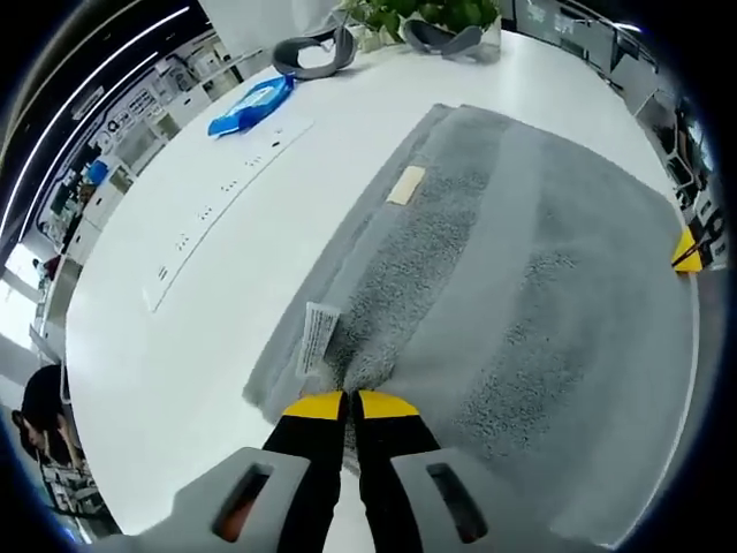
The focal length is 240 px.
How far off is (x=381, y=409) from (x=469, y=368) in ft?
0.168

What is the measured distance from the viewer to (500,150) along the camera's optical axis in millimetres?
172

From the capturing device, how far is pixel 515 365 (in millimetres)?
102

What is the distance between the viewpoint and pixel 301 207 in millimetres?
190

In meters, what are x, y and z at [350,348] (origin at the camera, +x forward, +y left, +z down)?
(0.123, 0.005, 0.035)

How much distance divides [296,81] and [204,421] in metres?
0.574

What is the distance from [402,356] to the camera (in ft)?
0.383

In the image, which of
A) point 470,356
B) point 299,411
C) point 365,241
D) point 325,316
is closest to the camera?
point 299,411

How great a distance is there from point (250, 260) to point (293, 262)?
41mm

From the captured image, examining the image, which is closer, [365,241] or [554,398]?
[554,398]

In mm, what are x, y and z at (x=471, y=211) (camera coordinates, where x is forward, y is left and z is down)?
(146, -74, -46)

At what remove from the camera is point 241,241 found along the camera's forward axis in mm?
191

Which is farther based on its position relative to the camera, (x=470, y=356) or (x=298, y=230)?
(x=298, y=230)

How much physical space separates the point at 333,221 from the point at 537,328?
153 mm

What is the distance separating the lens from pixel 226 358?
0.487 feet

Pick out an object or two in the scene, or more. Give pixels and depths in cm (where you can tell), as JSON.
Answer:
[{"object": "white table", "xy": [196, 277], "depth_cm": 18.9}, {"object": "grey towel", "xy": [506, 277], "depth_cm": 12.2}, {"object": "white care label", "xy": [318, 338], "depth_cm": 12.6}, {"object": "beige tag", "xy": [404, 184], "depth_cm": 17.2}, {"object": "potted plant", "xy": [443, 12]}, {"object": "blue pack", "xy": [249, 106], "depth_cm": 28.1}]

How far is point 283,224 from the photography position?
7.36 inches

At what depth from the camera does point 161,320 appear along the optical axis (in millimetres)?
180
